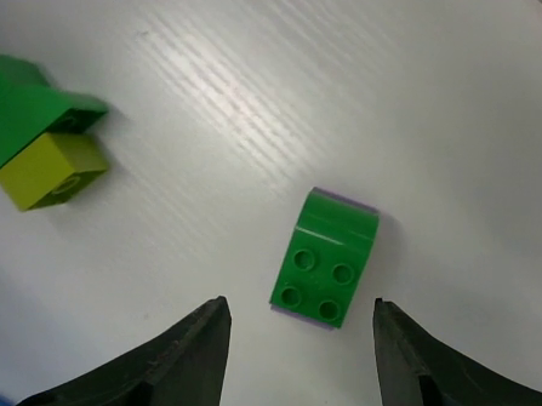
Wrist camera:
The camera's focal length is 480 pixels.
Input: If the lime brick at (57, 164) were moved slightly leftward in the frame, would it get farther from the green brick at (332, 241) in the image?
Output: yes
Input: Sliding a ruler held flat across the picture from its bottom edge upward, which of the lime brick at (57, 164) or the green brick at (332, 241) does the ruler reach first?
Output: the green brick
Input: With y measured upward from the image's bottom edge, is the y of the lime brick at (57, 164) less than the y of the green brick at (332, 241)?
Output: no
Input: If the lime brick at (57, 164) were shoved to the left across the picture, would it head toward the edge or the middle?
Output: the edge
